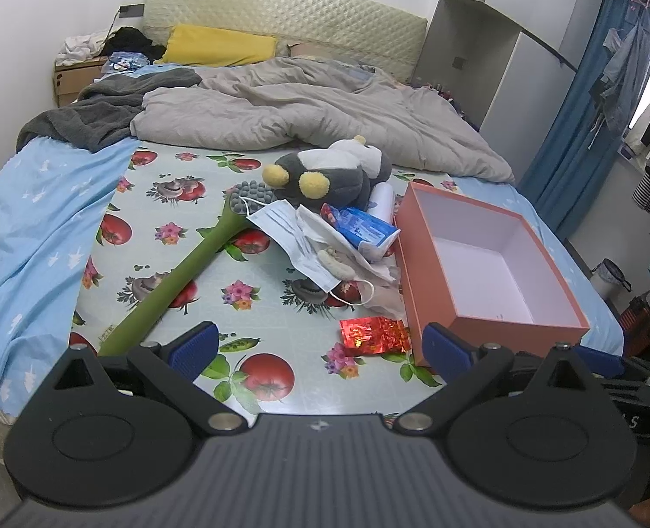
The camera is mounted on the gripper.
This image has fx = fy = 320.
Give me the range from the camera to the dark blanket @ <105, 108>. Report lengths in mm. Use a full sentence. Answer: The dark blanket @ <105, 108> lies at roughly 730 mm from the camera.
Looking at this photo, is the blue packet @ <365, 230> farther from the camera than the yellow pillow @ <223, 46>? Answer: nope
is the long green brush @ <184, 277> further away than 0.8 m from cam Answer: nope
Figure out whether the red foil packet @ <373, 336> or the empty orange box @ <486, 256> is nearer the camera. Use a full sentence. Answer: In the depth comparison of the empty orange box @ <486, 256> and the red foil packet @ <373, 336>, the closer one is the red foil packet.
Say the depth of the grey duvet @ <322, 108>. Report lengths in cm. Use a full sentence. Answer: The estimated depth of the grey duvet @ <322, 108> from the camera is 80.1 cm.
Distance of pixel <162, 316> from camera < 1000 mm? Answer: yep
